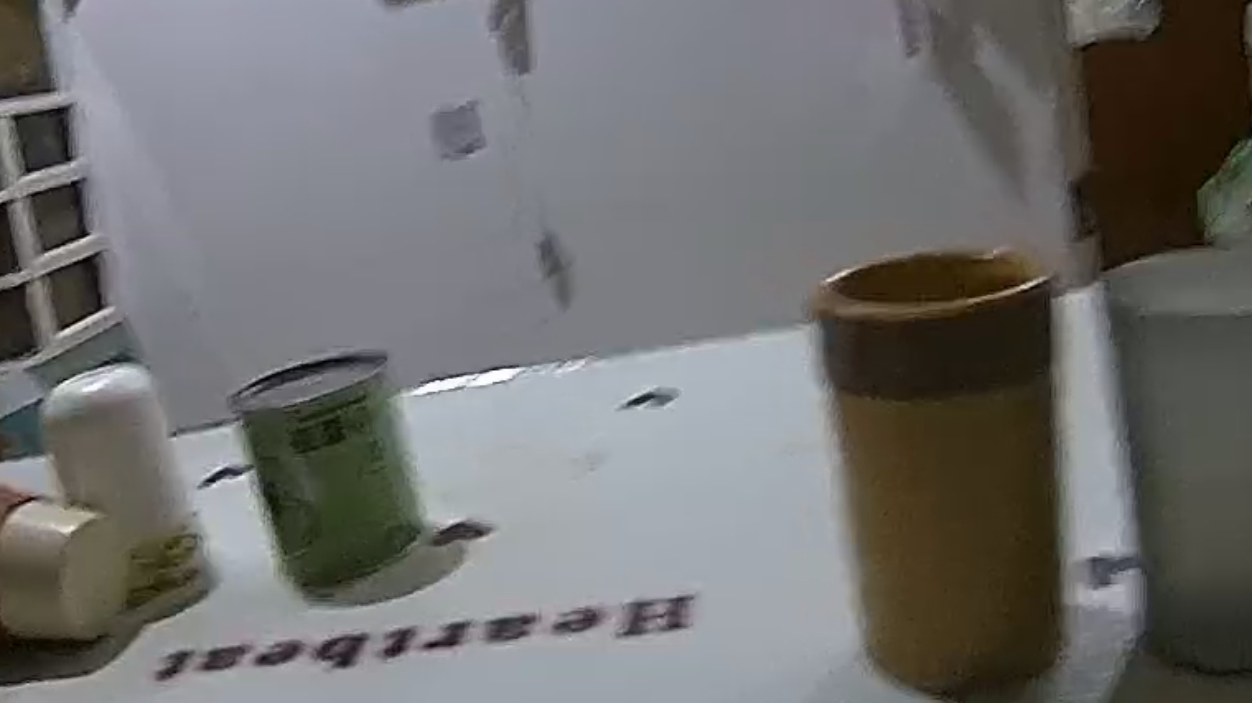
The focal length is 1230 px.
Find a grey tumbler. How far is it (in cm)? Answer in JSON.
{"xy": [1223, 339], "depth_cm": 28.7}
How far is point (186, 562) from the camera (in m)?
0.528
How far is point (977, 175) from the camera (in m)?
1.253
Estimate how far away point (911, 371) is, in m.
0.311
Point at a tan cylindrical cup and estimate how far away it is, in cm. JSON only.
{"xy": [939, 348], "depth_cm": 30.7}
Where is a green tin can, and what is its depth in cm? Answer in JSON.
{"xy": [325, 437], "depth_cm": 48.4}
